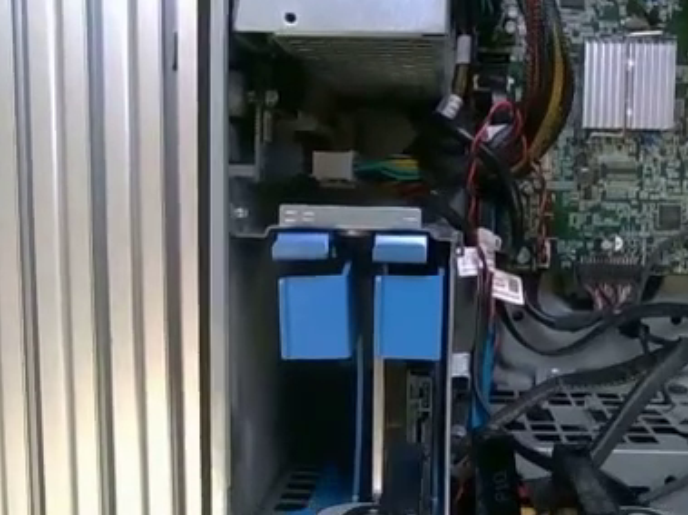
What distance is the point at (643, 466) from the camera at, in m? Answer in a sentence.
Relative to the camera, the point at (643, 466) sits at a depth of 0.271 metres.
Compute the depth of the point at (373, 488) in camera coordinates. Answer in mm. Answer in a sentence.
The point at (373, 488) sits 238 millimetres from the camera.
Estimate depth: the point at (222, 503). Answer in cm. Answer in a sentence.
The distance from the camera to the point at (222, 503) is 22.4 centimetres.
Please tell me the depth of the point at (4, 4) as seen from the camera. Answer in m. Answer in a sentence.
The camera sees the point at (4, 4) at a depth of 0.396 metres.
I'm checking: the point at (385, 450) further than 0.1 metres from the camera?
Yep.
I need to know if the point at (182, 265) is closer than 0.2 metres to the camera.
Nope.
